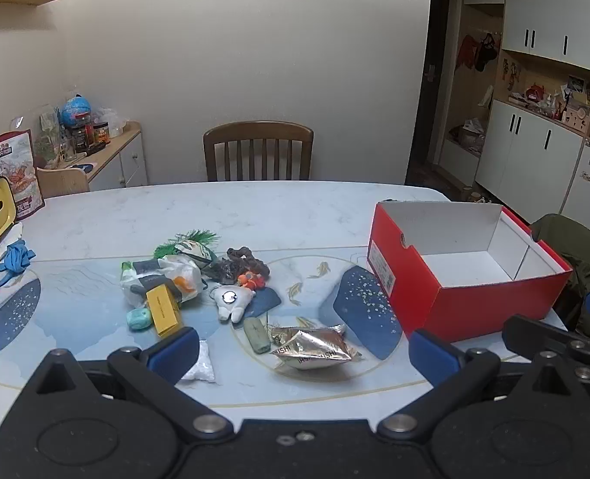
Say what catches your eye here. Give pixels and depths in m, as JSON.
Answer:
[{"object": "red box", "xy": [465, 272], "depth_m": 0.520}, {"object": "gold foil packet", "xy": [313, 348], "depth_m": 0.331}, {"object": "table", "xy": [270, 212], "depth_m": 0.675}, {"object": "small plush", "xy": [232, 300], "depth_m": 0.416}]

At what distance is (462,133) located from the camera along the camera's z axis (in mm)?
2717

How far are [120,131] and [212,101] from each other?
41.1 centimetres

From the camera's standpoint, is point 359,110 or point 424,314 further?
point 359,110

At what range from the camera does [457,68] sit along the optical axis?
8.408 feet

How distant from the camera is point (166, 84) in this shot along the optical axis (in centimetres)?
118.2

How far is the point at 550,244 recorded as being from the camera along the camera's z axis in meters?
0.742

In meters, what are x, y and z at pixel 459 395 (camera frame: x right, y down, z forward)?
(0.040, 0.038, 0.065)

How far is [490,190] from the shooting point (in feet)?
7.821

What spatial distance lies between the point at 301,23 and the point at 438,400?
1.430 metres

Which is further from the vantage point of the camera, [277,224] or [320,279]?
[277,224]

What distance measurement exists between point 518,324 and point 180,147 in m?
1.444

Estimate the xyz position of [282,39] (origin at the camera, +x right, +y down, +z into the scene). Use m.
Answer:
(-0.059, -0.841, 1.165)

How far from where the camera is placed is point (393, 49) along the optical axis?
1.233 metres

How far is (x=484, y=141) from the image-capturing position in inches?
93.75

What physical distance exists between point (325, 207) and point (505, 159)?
2257mm

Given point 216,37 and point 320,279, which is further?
point 216,37

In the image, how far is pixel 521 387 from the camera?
6.1 cm
